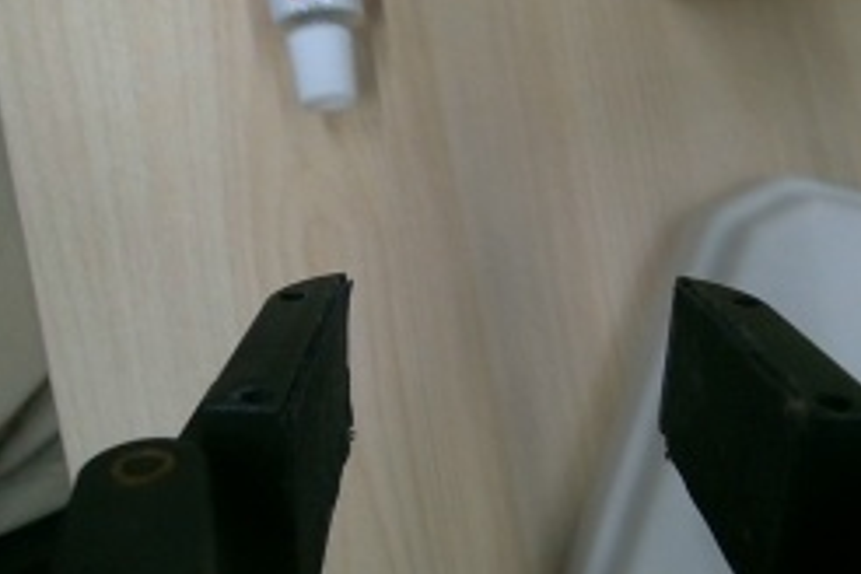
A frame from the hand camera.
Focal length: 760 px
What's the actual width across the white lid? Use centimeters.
1.3 cm

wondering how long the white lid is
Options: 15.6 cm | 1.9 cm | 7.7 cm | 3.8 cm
1.9 cm

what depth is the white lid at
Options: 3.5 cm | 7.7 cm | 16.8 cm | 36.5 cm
16.8 cm

